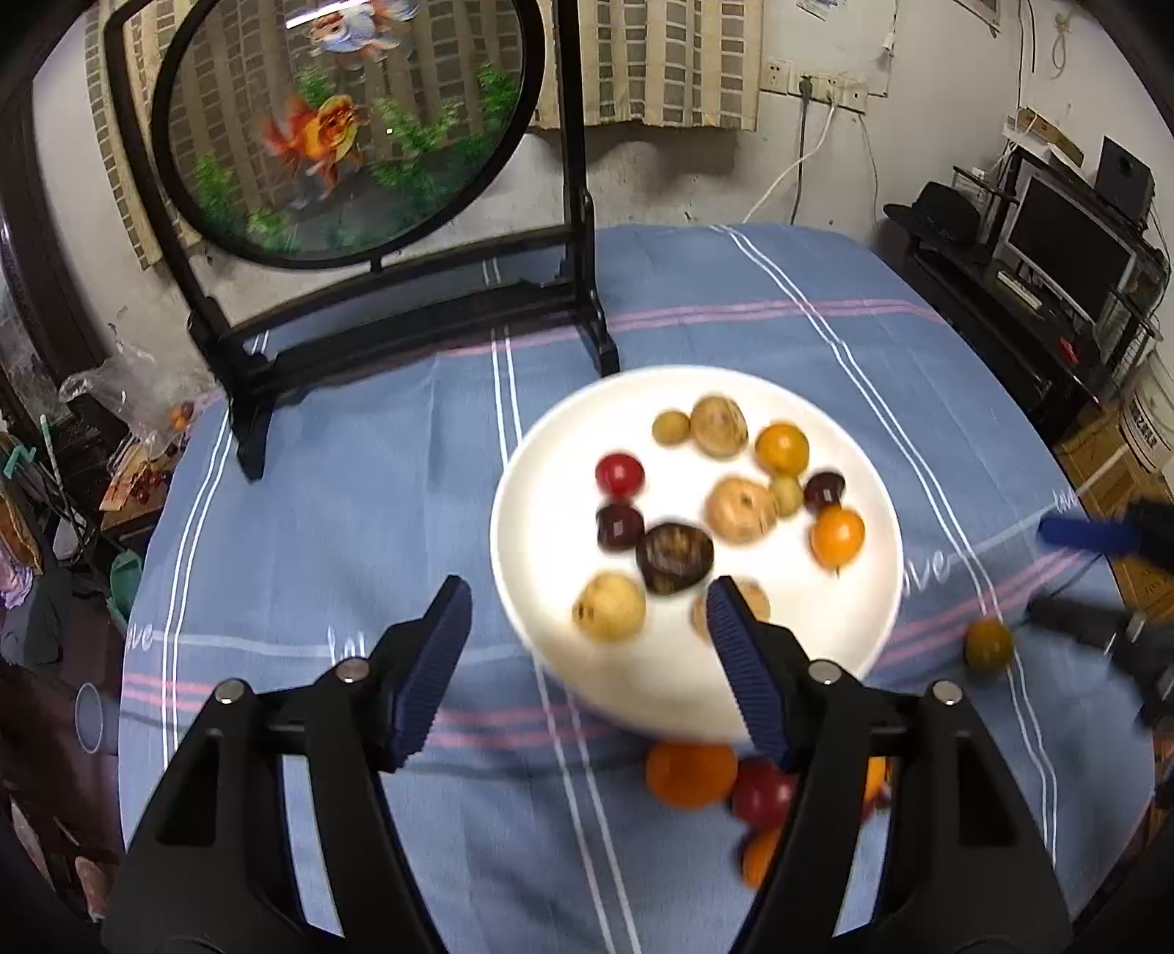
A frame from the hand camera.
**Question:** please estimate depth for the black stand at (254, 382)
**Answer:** Approximately 34.0 cm

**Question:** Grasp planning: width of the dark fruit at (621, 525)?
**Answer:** Approximately 2.7 cm

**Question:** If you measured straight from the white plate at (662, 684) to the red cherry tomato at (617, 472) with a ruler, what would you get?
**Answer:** Approximately 12.9 cm

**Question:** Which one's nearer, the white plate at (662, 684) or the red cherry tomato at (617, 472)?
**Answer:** The white plate

